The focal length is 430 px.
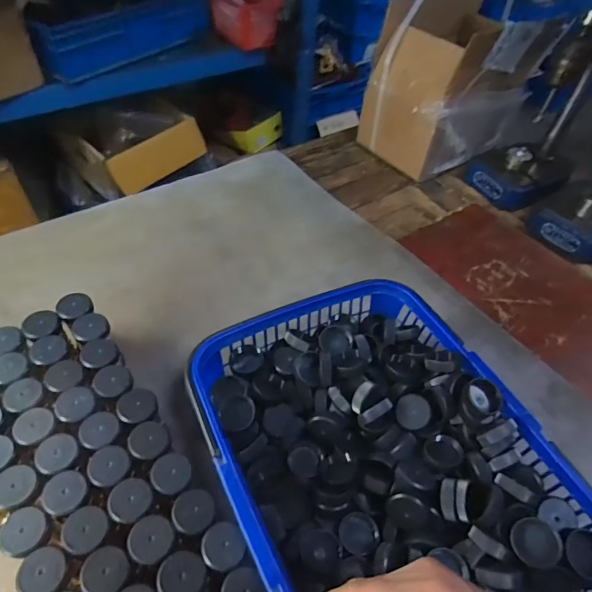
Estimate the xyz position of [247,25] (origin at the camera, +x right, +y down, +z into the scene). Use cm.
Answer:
(-12.4, -68.4, 114.1)

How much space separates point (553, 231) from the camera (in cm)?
70.1

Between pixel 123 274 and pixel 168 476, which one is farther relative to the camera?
pixel 123 274

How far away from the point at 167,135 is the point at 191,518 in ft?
3.902

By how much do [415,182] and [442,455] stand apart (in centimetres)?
54.4

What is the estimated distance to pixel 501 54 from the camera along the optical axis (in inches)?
27.69

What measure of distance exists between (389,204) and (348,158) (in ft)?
0.482

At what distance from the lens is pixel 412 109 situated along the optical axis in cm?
74.6

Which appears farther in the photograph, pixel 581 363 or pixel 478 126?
pixel 478 126

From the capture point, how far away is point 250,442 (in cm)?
39.1

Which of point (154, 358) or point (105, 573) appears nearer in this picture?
point (105, 573)

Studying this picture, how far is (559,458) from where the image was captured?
13.91 inches

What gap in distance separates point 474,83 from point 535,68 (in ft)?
0.572

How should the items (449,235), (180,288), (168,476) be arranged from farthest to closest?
(449,235) > (180,288) > (168,476)

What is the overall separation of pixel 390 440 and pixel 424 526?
0.079m

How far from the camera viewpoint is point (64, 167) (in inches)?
49.75

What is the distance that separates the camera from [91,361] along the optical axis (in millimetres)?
408

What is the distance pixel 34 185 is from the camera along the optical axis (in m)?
1.176

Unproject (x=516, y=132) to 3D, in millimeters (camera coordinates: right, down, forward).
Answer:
(421, -309, 837)

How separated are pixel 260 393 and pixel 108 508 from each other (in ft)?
0.513

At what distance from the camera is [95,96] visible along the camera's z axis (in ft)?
3.531

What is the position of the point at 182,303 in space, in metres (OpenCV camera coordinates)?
(-0.147, 0.011, 0.561)

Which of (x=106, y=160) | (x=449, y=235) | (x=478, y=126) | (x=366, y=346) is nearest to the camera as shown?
(x=366, y=346)
